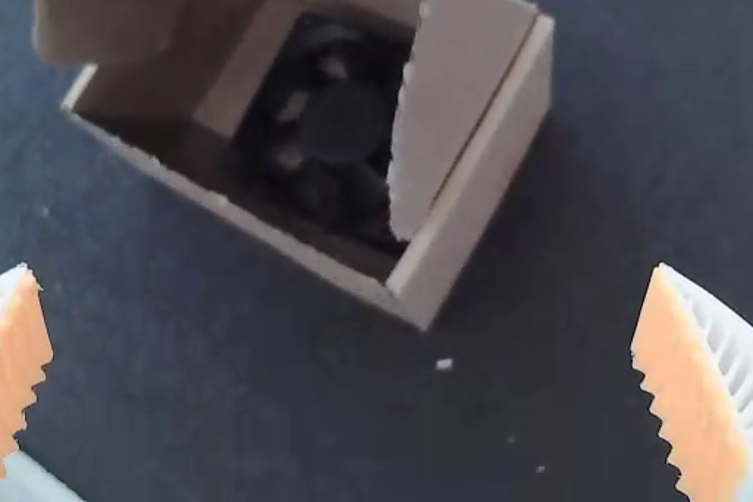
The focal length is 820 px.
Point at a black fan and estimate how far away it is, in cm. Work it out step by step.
Pixel: (313, 138)
Endpoints: (309, 217), (370, 33)
Apparent size = √((370 - 309)² + (217 - 33)²) = 194 px
Real size ≈ 9.4 cm
Depth = focal length × real size / apparent size = 820 × 9.4 / 194 = 39.7 cm
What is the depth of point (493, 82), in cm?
29.6
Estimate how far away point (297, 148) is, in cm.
38.9
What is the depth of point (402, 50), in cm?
39.0
